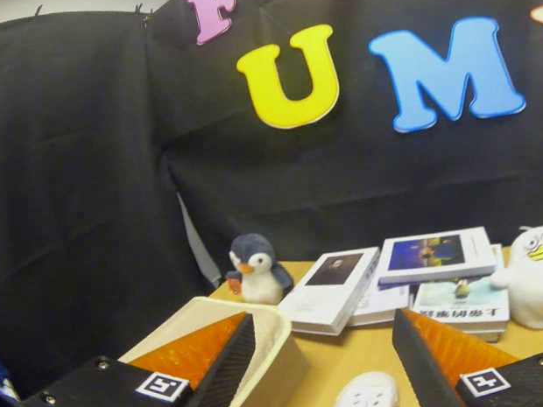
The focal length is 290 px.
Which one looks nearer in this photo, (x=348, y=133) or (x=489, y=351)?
(x=489, y=351)

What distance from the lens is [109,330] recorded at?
2.991ft

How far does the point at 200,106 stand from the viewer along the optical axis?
107.0cm

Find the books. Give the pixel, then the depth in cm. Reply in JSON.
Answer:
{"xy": [399, 275], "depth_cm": 50.4}

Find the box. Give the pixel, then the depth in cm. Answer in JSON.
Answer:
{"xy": [267, 379], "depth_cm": 35.0}

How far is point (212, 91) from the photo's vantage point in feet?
3.325

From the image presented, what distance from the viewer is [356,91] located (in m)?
0.722

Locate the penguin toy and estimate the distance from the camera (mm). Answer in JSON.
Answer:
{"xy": [258, 269], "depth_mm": 649}

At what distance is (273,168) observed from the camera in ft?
3.210

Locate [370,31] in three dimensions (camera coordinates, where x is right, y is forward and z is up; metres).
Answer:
(0.249, 0.628, 0.554)

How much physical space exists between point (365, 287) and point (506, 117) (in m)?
0.597

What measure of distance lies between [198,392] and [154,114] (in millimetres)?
1409

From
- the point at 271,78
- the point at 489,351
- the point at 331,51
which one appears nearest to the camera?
the point at 489,351

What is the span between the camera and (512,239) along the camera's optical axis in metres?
0.591

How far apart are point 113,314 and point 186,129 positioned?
0.922 meters

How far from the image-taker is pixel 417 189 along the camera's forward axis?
0.726m

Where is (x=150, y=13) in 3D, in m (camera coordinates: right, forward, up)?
(-0.716, 1.099, 1.129)

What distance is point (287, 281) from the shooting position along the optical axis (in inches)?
25.96

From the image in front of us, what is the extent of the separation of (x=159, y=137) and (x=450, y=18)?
1272 millimetres

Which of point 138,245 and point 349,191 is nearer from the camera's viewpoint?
point 349,191
